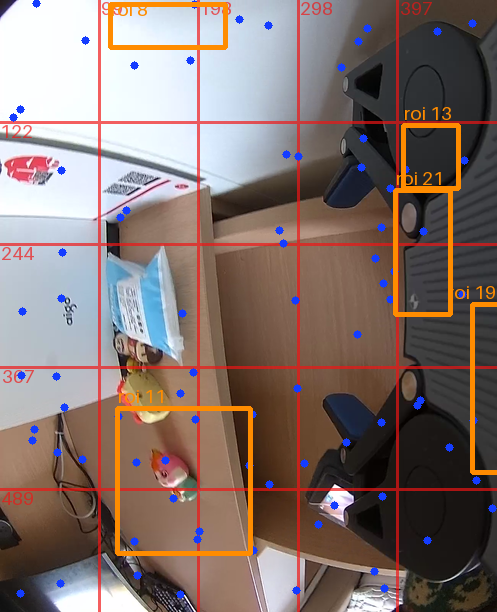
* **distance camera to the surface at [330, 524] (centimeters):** 29.4
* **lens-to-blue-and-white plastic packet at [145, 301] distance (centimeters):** 24.8
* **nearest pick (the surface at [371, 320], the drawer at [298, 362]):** surface at [371, 320]
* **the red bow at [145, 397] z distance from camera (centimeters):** 26.6
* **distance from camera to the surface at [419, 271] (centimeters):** 5.3
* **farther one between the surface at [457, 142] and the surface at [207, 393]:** surface at [207, 393]
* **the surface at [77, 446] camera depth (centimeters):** 52.6
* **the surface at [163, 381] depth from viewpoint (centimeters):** 28.3
